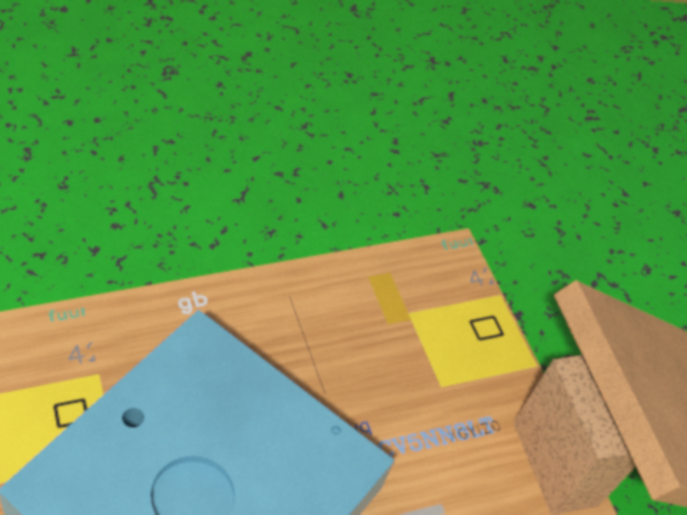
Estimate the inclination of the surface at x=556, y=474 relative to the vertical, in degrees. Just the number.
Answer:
0
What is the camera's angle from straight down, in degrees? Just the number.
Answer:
38
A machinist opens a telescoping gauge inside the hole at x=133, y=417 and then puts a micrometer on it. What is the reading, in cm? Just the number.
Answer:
1.4
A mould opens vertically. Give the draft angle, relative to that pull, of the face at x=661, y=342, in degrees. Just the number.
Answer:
54
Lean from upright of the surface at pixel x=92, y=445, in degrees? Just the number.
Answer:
90
